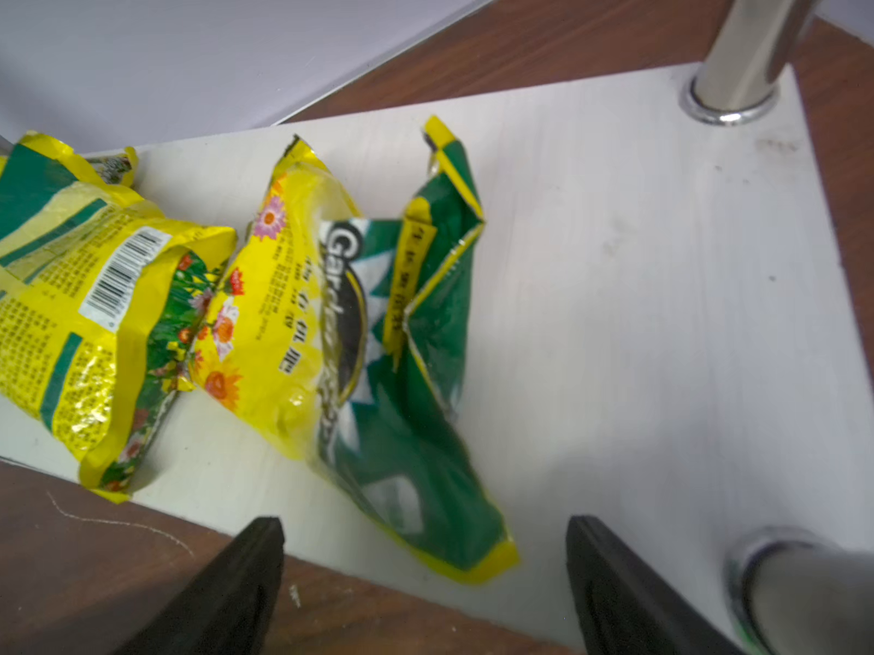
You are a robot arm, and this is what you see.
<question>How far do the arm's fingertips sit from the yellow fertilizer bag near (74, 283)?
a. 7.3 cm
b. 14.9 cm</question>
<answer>b.</answer>
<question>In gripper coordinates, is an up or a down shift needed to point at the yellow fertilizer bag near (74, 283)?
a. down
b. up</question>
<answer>b.</answer>
